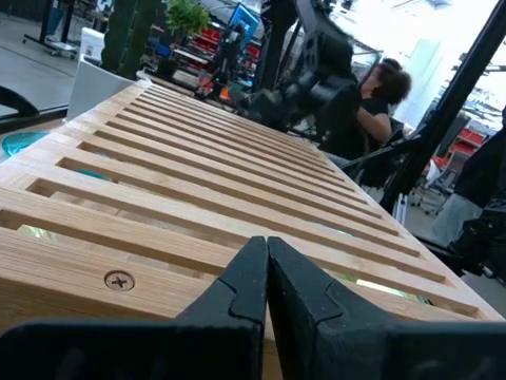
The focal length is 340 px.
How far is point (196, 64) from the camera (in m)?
2.213
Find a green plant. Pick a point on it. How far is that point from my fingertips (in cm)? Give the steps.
Where the fingertips would meet: at (269, 252), depth ≈ 11.0 cm
Green plant: at (188, 17), depth ≈ 181.1 cm
Forward = object depth - fingertip depth = 181.1 - 11.0 = 170.1 cm
Right of the fingertips ≈ -27.7 cm
Down from the fingertips ≈ -95.3 cm
Distance = sqrt(forward^2 + right^2 + down^2) = sqrt(170.1^2 + (-27.7)^2 + (-95.3)^2) = 196.9 cm
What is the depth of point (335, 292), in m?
0.068
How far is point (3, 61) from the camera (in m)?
4.010
